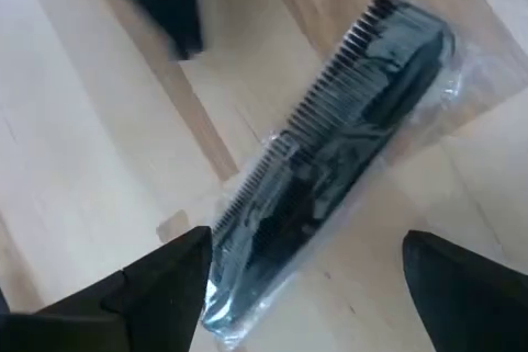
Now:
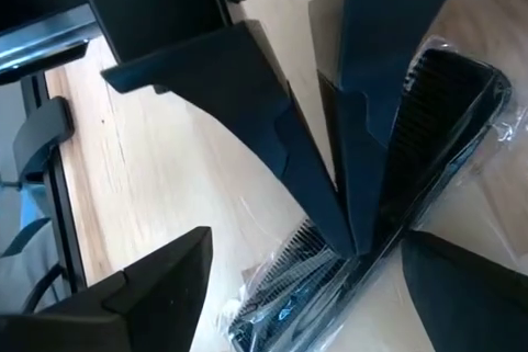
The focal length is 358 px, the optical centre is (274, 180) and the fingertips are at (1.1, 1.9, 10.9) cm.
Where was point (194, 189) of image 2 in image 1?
[96, 157]
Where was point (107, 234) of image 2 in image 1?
[8, 219]
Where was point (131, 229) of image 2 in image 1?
[34, 209]
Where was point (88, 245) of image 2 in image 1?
out of view
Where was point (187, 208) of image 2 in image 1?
[92, 179]
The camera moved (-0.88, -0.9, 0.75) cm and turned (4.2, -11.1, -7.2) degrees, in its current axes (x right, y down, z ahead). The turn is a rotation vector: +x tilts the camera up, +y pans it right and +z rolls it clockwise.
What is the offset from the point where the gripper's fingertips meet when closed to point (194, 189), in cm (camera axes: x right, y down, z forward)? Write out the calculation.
In image 1: (96, 157)
Lens distortion: small
Corrected for the turn = (96, 157) rotated by (-4.2, 11.1, 7.2) degrees = (178, 168)
Shift in y = 168 - 189 = -21 px
Pixels from centre = 168 - 180 = -12 px
Depth = (focal length * move down - pixels from centre * move ahead) / shift = (358 * (-0.9) - (-12) * 0.75) / (-21) = (-322.2 - (-9)) / (-21) = -313.2 / (-21) = 14.9 cm
Right of the camera = (x - centre x) * depth / focal length = (194 - 274) * 14.9 / 358 = -3.3 cm
Down from the camera = (y - centre y) * depth / focal length = (189 - 180) * 14.9 / 358 = 0.4 cm
Offset = (right, down, depth) - fingertips = (-3.3, 0.4, 14.9) - (1.1, 1.9, 10.9) = (-4.4, -1.5, 4.0) cm
Between the fingers? no
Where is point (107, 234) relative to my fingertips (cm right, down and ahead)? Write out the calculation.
In image 1: (8, 219)
Lens distortion: small
Corrected for the turn = (8, 219) rotated by (-4.2, 11.1, 7.2) degrees = (98, 214)
Shift in y = 214 - 234 = -20 px
Pixels from centre = 214 - 180 = 34 px
Depth = (focal length * move down - pixels from centre * move ahead) / shift = (358 * (-0.9) - 34 * 0.75) / (-20) = (-322.2 - 25.5) / (-20) = -347.7 / (-20) = 17.4 cm
Right of the camera = (x - centre x) * depth / focal length = (107 - 274) * 17.4 / 358 = -8.1 cm
Down from the camera = (y - centre y) * depth / focal length = (234 - 180) * 17.4 / 358 = 2.6 cm
Offset = (right, down, depth) - fingertips = (-8.1, 2.6, 17.4) - (1.1, 1.9, 10.9) = (-9.2, 0.7, 6.5) cm
Between the fingers? no
